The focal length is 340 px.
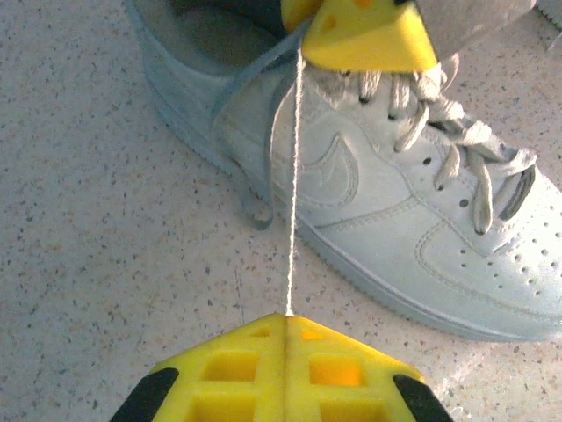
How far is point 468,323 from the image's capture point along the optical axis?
0.17 meters

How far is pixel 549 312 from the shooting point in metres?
0.16

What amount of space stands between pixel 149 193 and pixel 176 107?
6.2 cm

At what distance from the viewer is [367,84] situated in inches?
4.77

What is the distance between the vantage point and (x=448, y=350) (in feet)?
0.64

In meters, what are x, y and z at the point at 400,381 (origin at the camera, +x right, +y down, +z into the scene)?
(0.022, 0.031, 0.061)

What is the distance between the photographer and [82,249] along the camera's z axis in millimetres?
203

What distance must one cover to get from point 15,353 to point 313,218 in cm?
18.1

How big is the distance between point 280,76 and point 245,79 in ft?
0.04

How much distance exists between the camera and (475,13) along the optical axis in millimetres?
91

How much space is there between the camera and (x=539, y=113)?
23.7cm

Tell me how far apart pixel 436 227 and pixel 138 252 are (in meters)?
0.16

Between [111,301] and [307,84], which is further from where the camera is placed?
[111,301]

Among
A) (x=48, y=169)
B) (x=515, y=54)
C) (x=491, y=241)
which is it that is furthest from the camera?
(x=515, y=54)

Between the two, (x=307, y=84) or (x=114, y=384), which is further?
(x=114, y=384)

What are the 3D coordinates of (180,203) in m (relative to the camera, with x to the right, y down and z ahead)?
(-0.062, -0.004, 0.212)

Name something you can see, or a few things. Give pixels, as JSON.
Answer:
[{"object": "lace", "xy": [293, 175]}]

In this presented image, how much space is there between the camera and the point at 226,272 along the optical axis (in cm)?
20.3
